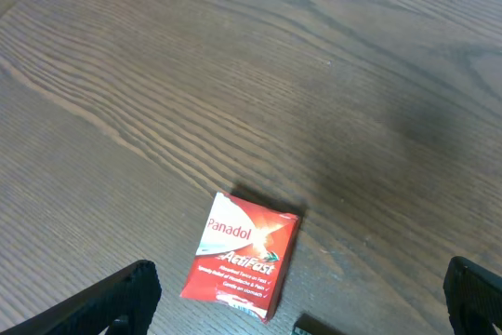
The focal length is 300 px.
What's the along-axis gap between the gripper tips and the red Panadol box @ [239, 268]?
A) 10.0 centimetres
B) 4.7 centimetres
A) 10.0 centimetres
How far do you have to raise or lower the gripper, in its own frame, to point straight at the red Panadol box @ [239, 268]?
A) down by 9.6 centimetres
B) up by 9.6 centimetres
A) down by 9.6 centimetres
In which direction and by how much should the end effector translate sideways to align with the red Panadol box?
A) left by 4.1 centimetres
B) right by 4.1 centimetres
A) left by 4.1 centimetres
